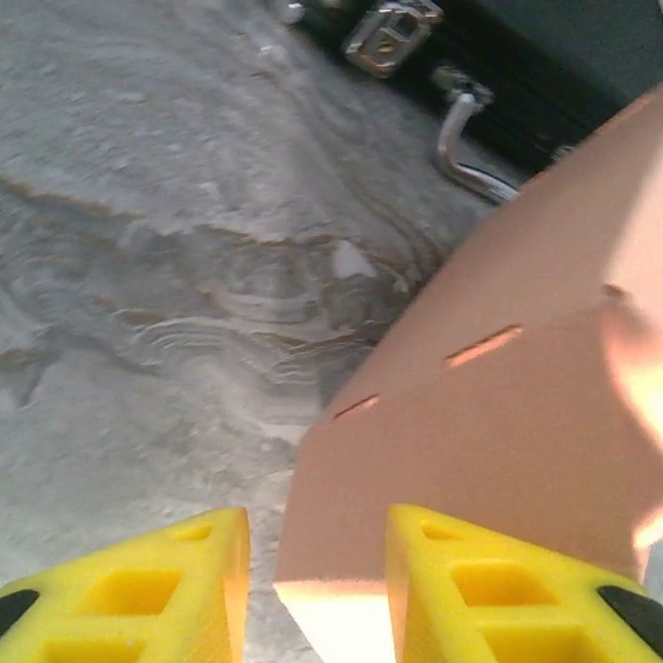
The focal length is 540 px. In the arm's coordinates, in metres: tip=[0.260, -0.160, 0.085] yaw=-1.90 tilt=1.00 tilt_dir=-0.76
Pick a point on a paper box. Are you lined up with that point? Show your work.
Paper box: at (550, 401)
Going straight down, the gripper lands at: (168, 551)
Error right in the picture: about 0.029 m
Error up in the picture: about 0.021 m
Picture right, in the arm's axes = (cos(yaw), sin(yaw)) = (cos(-1.90), sin(-1.90)) = (-0.323, -0.946)
Picture up, in the arm's axes = (-sin(yaw), cos(yaw)) = (0.946, -0.323)
Move = error right * picture right + error up * picture up = 0.029 * (-0.323, -0.946) + 0.021 * (0.946, -0.323) = (0.010, -0.034) m
Target = tip + move = (0.260, -0.160) + (0.010, -0.034) = (0.270, -0.194) m
Distance to move = sqrt(0.010^2 + (-0.034)^2) = 0.035 m
Lined up (within 0.02 m)? 0.035 >= 0.02, so no
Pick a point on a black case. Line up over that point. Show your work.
Black case: at (562, 65)
Going straight down, the gripper lands at: (168, 551)
Error right in the picture: about 0.151 m
Error up in the picture: about 0.223 m
Picture right, in the arm's axes = (cos(yaw), sin(yaw)) = (cos(-1.90), sin(-1.90)) = (-0.323, -0.946)
Picture up, in the arm's axes = (-sin(yaw), cos(yaw)) = (0.946, -0.323)
Move = error right * picture right + error up * picture up = 0.151 * (-0.323, -0.946) + 0.223 * (0.946, -0.323) = (0.162, -0.215) m
Target = tip + move = (0.260, -0.160) + (0.162, -0.215) = (0.422, -0.375) m
Distance to move = sqrt(0.162^2 + (-0.215)^2) = 0.269 m
Lined up already (within 0.02 m)? 0.269 >= 0.02, so no
